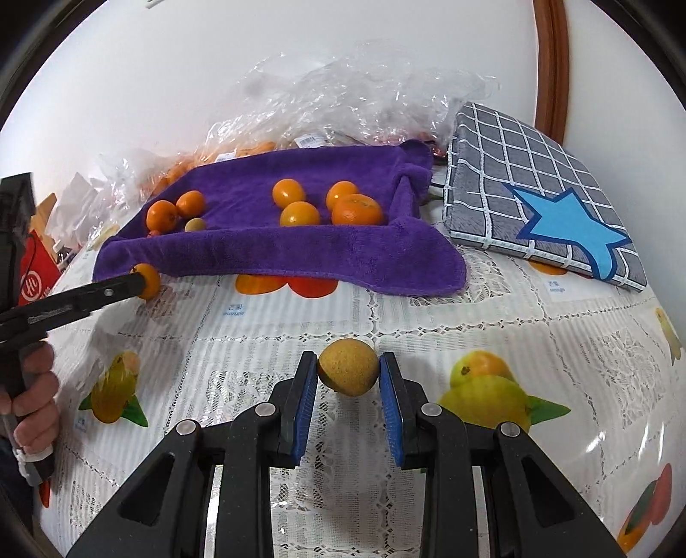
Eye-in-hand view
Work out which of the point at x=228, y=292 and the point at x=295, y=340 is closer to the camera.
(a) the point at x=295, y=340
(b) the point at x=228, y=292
a
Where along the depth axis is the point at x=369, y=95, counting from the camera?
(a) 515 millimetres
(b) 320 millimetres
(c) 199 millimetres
b
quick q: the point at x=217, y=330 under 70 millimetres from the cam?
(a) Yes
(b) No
b
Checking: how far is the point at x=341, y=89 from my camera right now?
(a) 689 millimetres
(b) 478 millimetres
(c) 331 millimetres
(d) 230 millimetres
c
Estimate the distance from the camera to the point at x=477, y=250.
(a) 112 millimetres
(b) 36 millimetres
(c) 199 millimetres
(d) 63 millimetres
c
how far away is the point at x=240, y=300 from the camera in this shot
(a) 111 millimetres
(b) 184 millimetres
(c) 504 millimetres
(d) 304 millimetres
b
